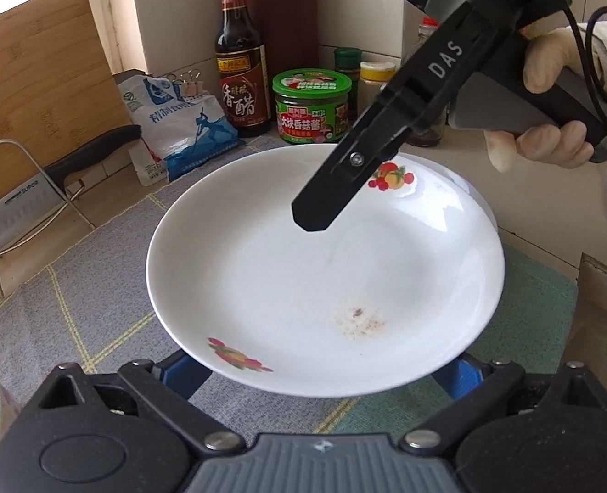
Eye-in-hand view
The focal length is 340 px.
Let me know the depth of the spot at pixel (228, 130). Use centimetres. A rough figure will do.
41 cm.
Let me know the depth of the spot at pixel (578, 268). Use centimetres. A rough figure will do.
25 cm.
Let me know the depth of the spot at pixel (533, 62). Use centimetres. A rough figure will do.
12 cm.
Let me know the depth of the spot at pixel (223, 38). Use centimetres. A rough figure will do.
37 cm.
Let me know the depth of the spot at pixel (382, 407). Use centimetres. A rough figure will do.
19 cm.
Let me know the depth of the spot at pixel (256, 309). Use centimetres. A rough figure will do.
16 cm.
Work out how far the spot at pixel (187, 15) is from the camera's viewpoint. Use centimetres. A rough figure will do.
39 cm.
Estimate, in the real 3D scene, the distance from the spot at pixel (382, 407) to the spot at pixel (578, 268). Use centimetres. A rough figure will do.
24 cm.
